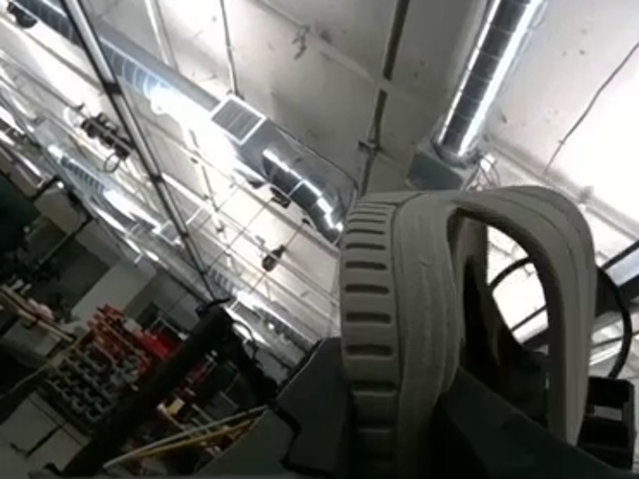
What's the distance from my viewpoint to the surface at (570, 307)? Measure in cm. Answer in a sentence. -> The z-distance from the camera to the surface at (570, 307) is 11.1 cm.
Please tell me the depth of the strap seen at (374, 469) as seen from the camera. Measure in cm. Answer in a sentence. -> The z-distance from the camera to the strap seen at (374, 469) is 8.1 cm.
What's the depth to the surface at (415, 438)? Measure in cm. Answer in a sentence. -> The surface at (415, 438) lies at roughly 8.0 cm from the camera.
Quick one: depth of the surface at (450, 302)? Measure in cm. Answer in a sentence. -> From the lens, the surface at (450, 302) is about 8.9 cm away.
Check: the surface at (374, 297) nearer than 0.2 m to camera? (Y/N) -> Y.
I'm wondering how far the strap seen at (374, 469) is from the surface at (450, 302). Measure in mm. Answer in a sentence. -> The surface at (450, 302) and the strap seen at (374, 469) sit about 28 mm from each other.
